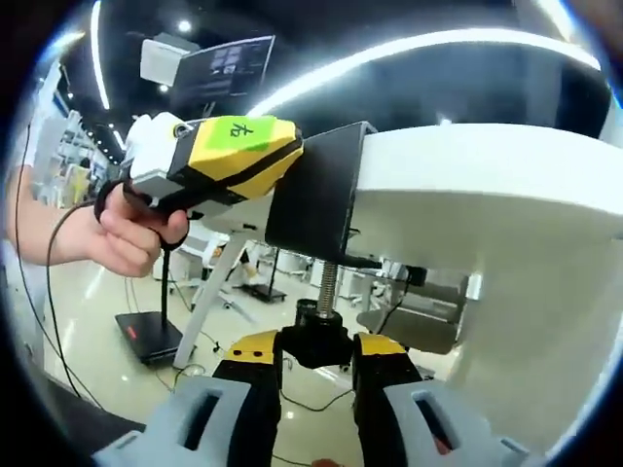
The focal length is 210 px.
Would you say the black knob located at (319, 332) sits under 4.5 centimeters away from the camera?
no
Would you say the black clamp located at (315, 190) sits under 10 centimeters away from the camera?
yes
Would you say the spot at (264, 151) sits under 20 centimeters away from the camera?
yes
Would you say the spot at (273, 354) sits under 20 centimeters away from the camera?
yes
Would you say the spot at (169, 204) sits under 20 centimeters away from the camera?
yes
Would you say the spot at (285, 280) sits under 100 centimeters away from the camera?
no
